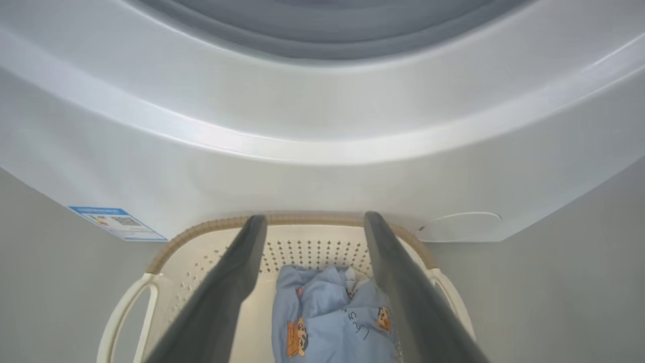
Input: Depth to the blue label at (119, 223), please.
Output: 303 millimeters
Input: From the camera's viewpoint, is the spot at pixel (59, 334) closer in than the spot at pixel (108, 200)? Answer yes or no.
Output: no
Input: Okay, the spot at pixel (67, 67) versus the spot at pixel (566, 253): which one's closer to the camera?
Output: the spot at pixel (67, 67)
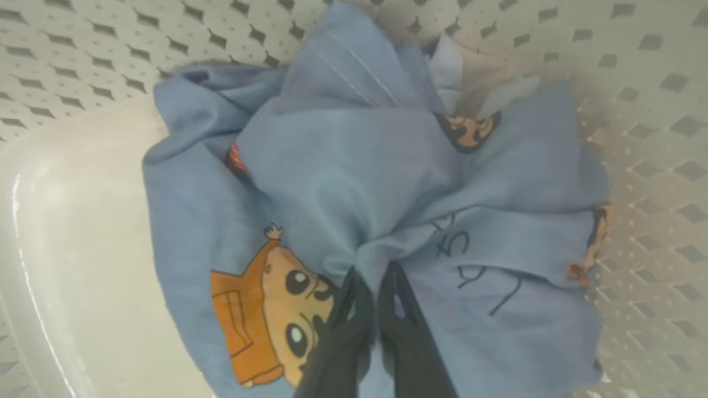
Input: Depth to the spot at pixel (146, 342), please.
Output: 180 millimeters
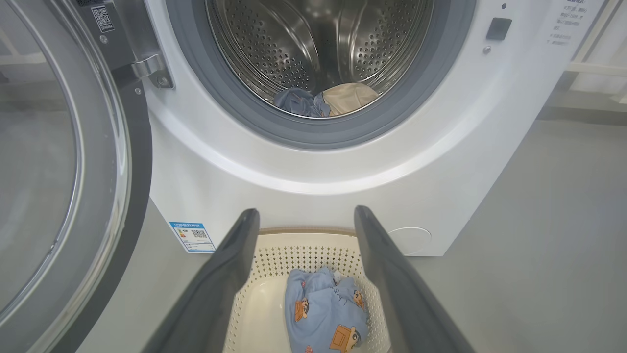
Input: Depth to the spot at pixel (417, 216), please.
Output: 442 millimeters
